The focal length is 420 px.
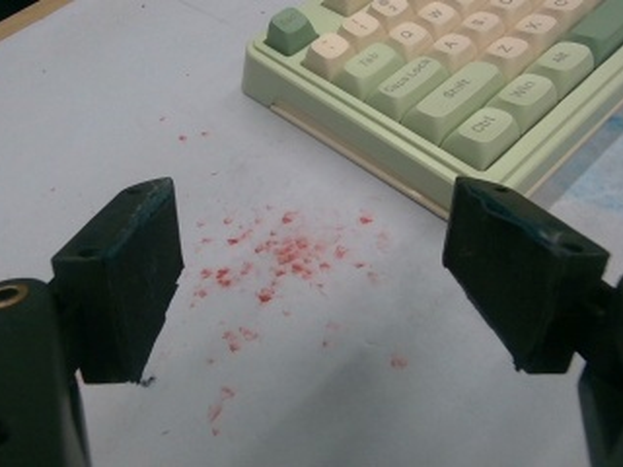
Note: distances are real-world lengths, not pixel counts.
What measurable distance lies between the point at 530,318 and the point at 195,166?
0.535 feet

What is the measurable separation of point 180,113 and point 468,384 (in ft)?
0.632

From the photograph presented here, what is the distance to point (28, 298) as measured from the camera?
2.73 inches

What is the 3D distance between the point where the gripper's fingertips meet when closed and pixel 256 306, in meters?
0.061

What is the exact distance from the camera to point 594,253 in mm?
76

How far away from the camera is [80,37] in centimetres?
30.2

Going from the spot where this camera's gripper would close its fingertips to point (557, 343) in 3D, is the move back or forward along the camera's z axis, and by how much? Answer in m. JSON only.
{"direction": "back", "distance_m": 0.026}

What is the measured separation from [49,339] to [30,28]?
14.62 inches

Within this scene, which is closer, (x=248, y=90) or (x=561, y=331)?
(x=561, y=331)

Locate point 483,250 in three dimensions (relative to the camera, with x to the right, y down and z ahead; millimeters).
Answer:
(39, 4, 97)

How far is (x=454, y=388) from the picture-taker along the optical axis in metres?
0.130

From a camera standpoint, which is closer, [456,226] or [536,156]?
[456,226]

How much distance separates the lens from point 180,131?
0.727ft

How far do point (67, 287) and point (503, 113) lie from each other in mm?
145

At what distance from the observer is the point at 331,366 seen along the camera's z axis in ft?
0.456

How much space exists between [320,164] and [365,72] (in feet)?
0.141

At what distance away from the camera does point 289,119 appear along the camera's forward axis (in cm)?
20.9

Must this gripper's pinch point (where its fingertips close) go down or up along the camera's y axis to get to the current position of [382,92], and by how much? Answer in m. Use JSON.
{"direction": "up", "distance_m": 0.051}

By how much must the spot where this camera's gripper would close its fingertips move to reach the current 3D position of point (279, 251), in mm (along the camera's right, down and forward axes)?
(-13, 12, 60)

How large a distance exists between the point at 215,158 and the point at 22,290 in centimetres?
14.2

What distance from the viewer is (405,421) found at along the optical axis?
127 mm

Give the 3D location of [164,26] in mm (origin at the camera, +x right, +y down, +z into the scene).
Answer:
(-103, -146, 291)

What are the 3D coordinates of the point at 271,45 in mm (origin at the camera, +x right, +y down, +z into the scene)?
(-19, -89, 199)

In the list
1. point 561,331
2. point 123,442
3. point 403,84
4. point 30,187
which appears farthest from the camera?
point 30,187

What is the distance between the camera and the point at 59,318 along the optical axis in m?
0.070

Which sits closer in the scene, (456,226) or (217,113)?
(456,226)

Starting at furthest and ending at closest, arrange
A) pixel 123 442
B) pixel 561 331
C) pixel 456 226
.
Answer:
pixel 123 442
pixel 456 226
pixel 561 331
